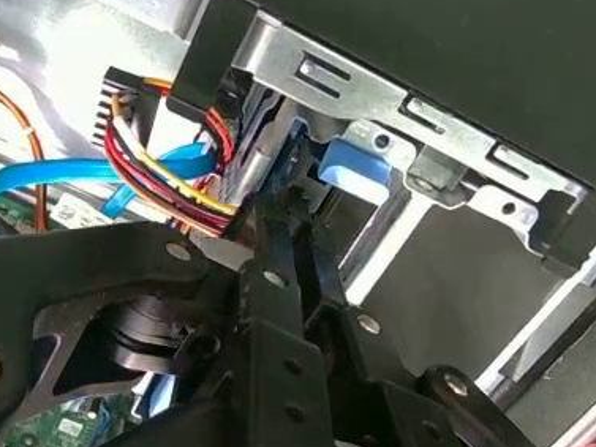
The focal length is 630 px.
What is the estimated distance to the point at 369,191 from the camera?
148 mm

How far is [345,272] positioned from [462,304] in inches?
2.75

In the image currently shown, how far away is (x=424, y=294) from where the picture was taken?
0.258m

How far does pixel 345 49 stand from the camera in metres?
0.123

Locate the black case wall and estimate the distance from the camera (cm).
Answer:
[495,11], 12.2 cm

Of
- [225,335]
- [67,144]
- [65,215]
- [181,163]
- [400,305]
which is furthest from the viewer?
[67,144]

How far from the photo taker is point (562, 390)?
0.161 metres

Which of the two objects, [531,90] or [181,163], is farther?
[181,163]

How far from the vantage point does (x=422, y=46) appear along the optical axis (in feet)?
0.407

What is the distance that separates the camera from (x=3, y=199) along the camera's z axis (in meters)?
0.300

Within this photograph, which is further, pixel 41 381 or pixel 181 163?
pixel 181 163

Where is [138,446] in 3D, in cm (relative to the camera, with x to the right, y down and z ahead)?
(-1.9, 2.6, 7.1)

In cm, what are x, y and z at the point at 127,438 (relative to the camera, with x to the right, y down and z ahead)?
(-2.0, 2.6, 7.2)

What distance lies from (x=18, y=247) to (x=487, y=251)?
0.559ft

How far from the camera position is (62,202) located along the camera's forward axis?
0.836 feet

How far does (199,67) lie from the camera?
12.7cm

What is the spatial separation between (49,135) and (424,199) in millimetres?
213

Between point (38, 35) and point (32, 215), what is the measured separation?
86 mm

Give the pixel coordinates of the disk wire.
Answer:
(155, 163)
